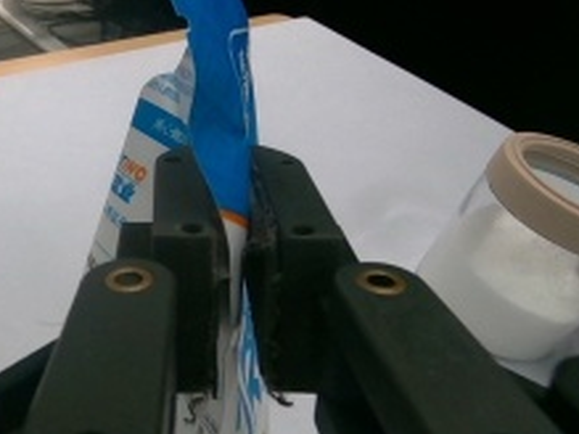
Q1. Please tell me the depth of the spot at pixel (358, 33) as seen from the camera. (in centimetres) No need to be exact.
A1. 135

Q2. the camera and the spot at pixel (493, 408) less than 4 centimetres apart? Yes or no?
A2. No.

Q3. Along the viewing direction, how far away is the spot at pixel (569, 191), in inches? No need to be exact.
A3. 13

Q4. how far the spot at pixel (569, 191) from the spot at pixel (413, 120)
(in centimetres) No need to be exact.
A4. 21

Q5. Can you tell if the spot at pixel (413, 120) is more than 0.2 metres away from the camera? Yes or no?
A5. Yes.

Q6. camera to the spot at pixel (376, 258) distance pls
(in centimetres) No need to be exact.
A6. 35

